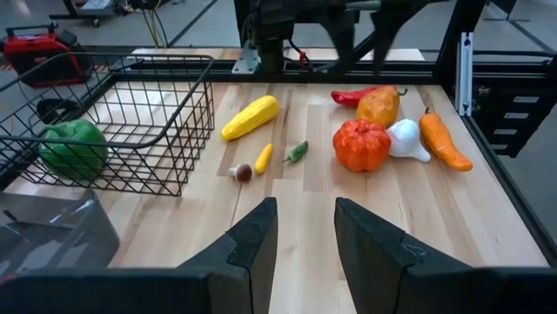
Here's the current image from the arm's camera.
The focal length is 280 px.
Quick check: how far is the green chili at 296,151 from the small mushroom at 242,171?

0.091 metres

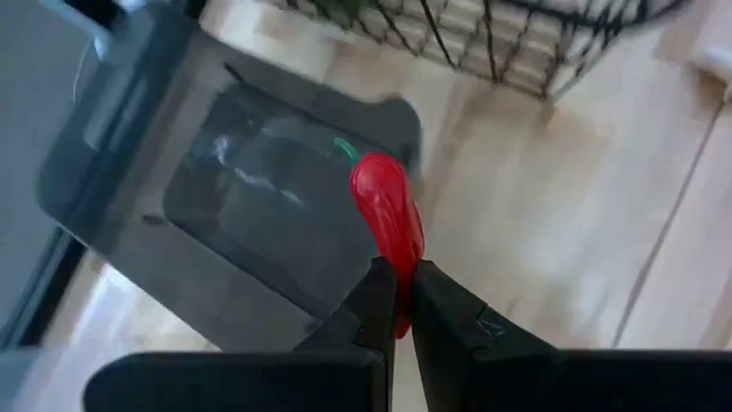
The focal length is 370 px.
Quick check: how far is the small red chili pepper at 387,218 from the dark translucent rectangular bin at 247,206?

0.189 metres

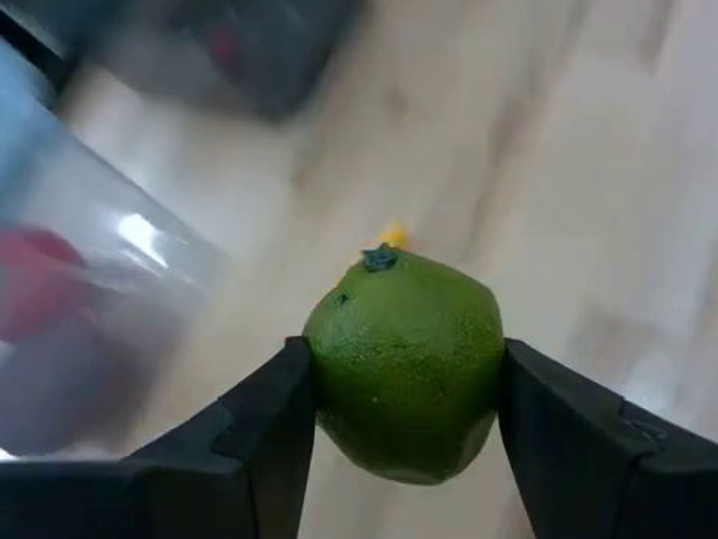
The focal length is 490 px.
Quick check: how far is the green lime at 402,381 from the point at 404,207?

0.185 metres

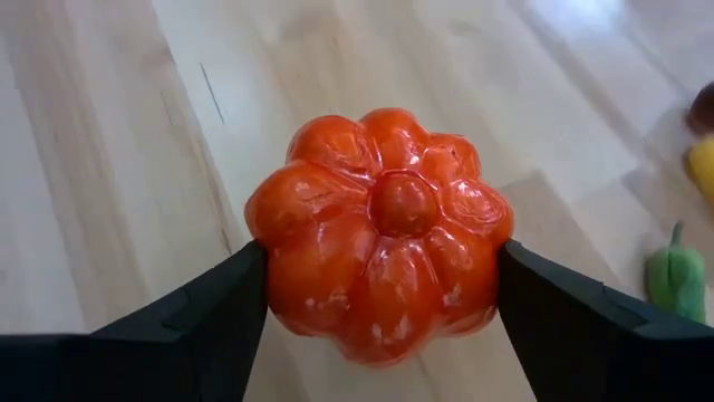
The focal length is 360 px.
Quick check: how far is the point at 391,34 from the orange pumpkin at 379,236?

0.139 metres

